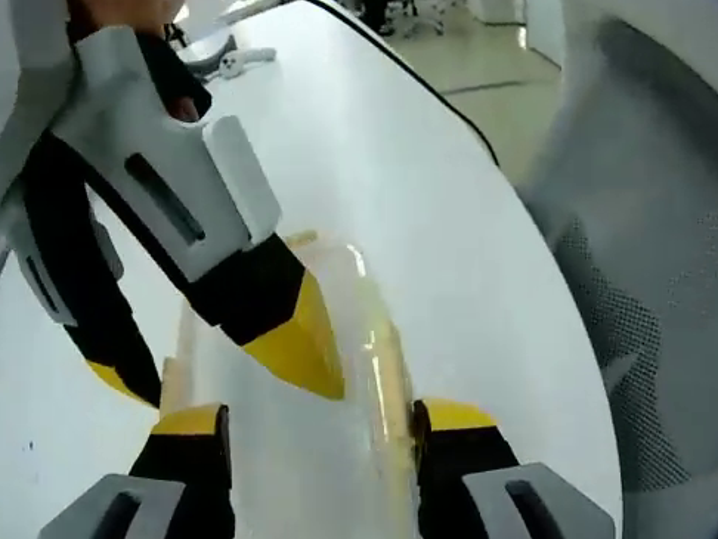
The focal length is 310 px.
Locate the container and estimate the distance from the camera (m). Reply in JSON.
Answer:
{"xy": [313, 406], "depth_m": 0.190}

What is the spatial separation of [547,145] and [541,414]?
20.0 cm

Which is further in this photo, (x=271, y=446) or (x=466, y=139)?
(x=466, y=139)

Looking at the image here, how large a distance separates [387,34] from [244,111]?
297.8 cm

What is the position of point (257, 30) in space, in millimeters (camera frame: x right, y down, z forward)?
(-342, -880, 859)

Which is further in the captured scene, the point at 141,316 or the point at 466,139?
the point at 466,139

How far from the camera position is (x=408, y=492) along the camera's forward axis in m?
0.15

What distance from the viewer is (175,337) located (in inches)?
9.29

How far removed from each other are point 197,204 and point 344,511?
0.19 meters

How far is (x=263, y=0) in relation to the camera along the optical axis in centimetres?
228.0

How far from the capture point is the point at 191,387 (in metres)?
0.21

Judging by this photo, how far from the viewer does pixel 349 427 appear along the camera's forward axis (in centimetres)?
17.9

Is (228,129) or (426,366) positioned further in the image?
(426,366)

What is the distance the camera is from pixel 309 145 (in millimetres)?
340

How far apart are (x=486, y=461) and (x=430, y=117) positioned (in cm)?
34.8

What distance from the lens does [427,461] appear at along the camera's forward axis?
73 mm

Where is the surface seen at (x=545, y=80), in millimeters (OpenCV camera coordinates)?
(1477, -1392, 1746)

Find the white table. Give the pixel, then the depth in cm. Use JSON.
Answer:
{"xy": [432, 186], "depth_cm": 27.0}

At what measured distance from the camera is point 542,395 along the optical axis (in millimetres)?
164
